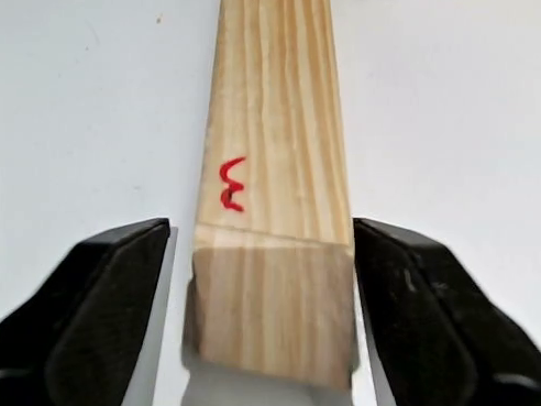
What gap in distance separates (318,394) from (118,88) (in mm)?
130

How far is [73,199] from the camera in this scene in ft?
0.375

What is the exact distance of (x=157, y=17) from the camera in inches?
5.91

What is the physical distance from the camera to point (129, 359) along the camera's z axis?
0.255ft

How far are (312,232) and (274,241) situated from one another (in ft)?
0.034

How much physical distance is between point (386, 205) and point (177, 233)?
0.068 meters

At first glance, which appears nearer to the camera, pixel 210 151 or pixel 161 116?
pixel 210 151

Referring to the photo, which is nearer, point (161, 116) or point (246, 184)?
point (246, 184)

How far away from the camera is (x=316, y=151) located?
9.8 cm

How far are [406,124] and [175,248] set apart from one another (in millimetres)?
89

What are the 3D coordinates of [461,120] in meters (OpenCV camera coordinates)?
(0.065, -0.028, 0.116)

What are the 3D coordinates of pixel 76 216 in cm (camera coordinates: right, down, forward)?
(-6.6, 0.4, 11.1)

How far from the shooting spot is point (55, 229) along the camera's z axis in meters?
0.110

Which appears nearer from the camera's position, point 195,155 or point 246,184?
point 246,184

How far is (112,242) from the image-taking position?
0.075 m

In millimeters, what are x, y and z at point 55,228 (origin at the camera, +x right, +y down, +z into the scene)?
(-72, 8, 110)

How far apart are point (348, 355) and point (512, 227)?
6.5 centimetres

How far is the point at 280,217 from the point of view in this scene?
0.089 metres

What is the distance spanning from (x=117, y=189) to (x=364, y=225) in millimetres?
83

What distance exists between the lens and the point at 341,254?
8.5 cm

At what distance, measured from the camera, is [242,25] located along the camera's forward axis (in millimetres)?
118
